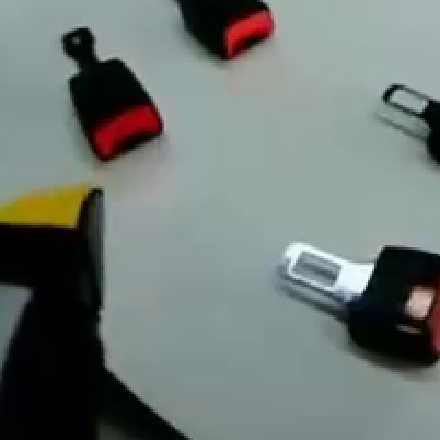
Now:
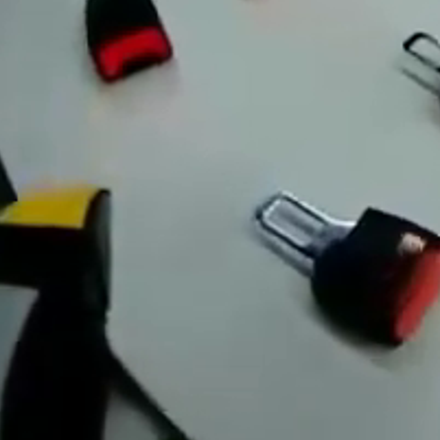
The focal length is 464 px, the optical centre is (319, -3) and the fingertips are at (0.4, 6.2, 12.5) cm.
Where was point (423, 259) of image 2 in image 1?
out of view
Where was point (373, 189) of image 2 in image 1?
[379, 230]
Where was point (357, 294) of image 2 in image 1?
[388, 324]
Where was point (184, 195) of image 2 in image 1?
[204, 260]
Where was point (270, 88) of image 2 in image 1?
[264, 151]
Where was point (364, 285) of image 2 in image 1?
[393, 315]
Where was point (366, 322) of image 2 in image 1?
[399, 347]
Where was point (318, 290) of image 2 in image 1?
[349, 326]
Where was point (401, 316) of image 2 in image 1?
[434, 336]
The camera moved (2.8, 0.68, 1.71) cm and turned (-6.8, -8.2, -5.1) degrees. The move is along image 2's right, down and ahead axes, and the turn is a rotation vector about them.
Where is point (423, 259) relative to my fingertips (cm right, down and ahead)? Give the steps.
Match in image 1: out of view, so can't triangulate
Depth by eye: about 15.5 cm
Right of the camera: about 4.0 cm
Down from the camera: about 10.1 cm
Offset = (right, down, depth) - fingertips = (4.0, 10.1, 15.5) - (0.4, 6.2, 12.5) = (3.6, 3.9, 3.0) cm
Is that point where the fingertips would close? no
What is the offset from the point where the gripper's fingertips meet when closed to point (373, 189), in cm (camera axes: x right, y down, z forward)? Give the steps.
Match in image 1: (379, 230)
Lens distortion: noticeable, but triangulation still works here
With the camera's turn undone = (379, 230) rotated by (6.8, 8.2, 5.1) degrees = (425, 177)
Parallax in x = 425 - 373 = 52 px
Pixels from centre = 425 - 319 = 106 px
Depth = (focal length * move right - pixels from centre * move ahead) / parallax = (464 * 2.8 - 106 * 1.71) / 52 = (1299.2 - 181.26) / 52 = 1117.94 / 52 = 21.5 cm
Right of the camera: about 2.6 cm
Down from the camera: about 9.5 cm
Offset = (right, down, depth) - fingertips = (2.6, 9.5, 21.5) - (0.4, 6.2, 12.5) = (2.2, 3.3, 9.0) cm
Is that point where the fingertips would close? no
